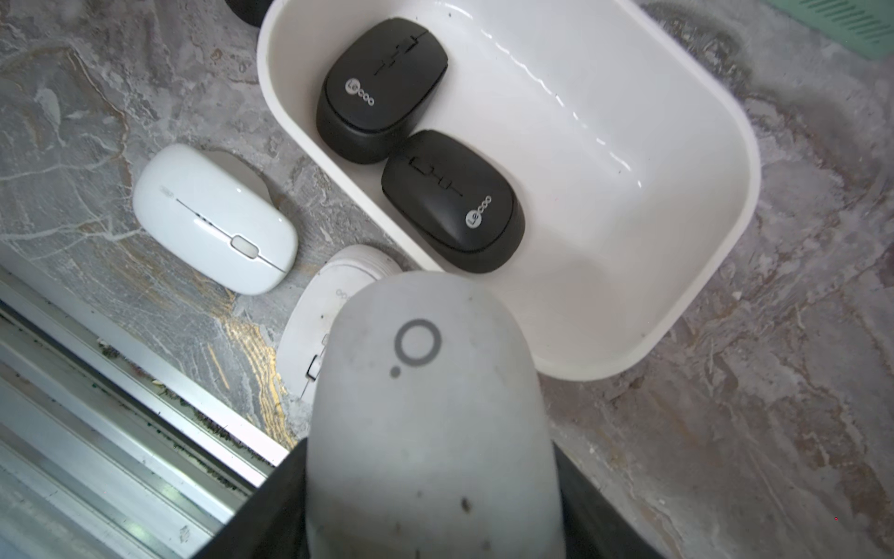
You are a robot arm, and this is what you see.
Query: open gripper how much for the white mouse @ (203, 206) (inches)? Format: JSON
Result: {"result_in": 2.7}
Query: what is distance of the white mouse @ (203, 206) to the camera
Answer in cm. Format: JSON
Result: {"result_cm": 18.6}
